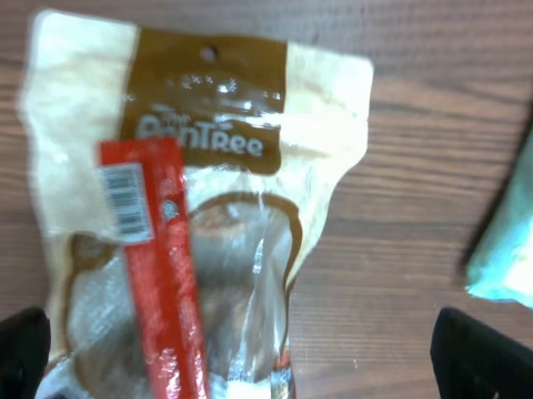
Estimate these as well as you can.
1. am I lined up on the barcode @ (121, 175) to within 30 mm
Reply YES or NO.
NO
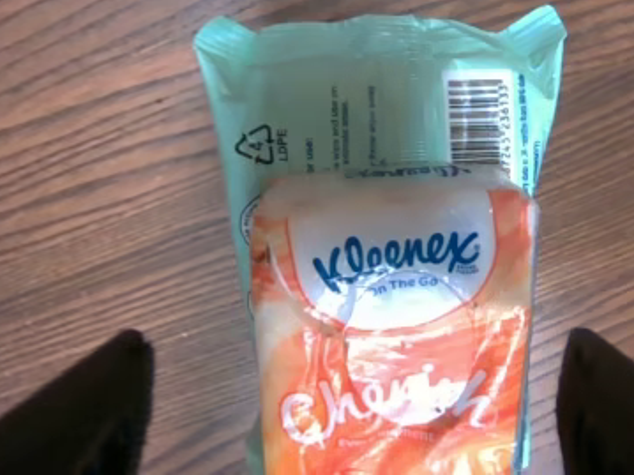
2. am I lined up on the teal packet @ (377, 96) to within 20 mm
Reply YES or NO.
NO
